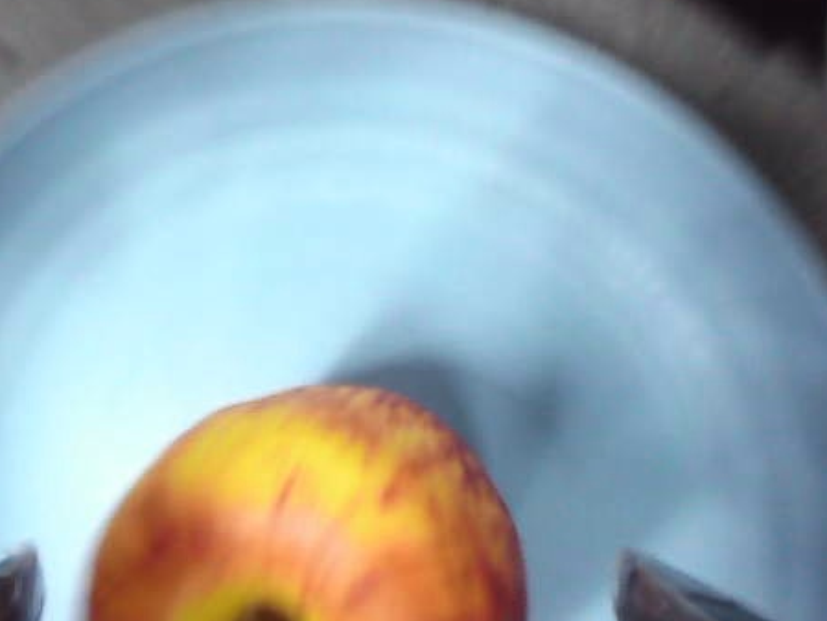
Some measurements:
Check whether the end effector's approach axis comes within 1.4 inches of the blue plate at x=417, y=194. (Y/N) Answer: N
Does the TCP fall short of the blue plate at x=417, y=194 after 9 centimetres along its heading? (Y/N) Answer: N
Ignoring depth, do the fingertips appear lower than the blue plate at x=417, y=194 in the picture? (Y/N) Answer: Y
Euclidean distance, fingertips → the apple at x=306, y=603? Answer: Approximately 0.029 metres
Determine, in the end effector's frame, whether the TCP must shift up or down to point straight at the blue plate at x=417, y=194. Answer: Up
